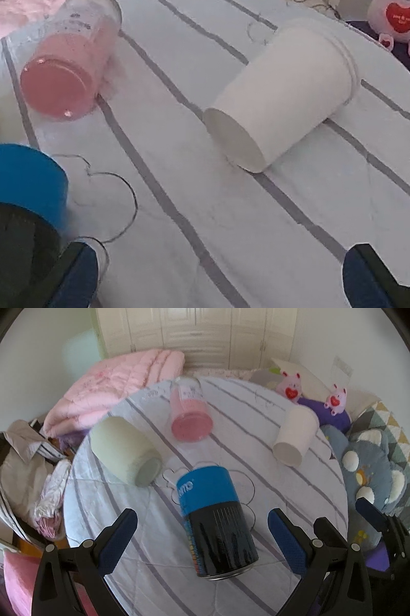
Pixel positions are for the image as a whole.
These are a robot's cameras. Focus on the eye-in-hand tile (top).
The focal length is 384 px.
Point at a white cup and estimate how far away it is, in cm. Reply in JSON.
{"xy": [281, 91], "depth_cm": 22.1}
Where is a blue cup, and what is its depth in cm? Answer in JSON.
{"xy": [18, 187], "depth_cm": 18.1}
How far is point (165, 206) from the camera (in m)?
0.232
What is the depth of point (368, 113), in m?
0.272
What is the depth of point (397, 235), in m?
0.199
